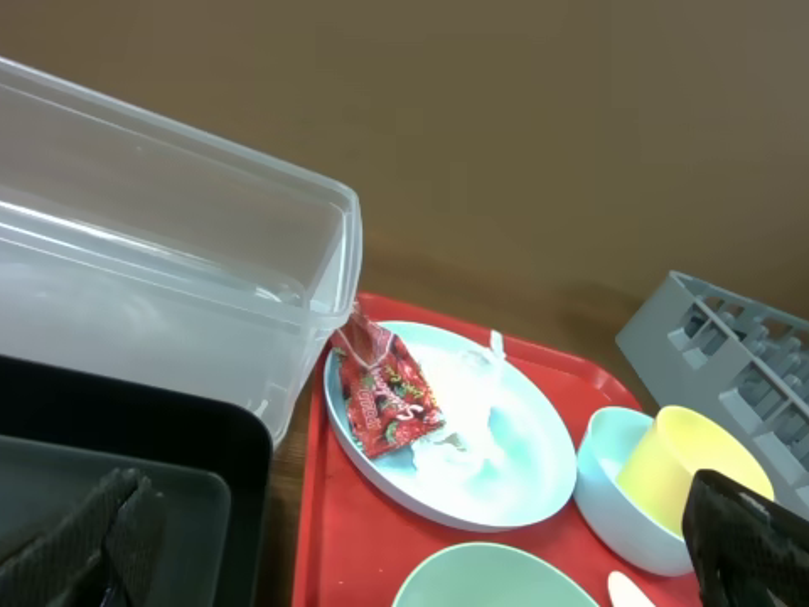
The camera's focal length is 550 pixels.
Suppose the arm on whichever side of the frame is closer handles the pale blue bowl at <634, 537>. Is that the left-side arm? No.
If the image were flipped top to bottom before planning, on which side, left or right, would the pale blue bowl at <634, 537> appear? Right.
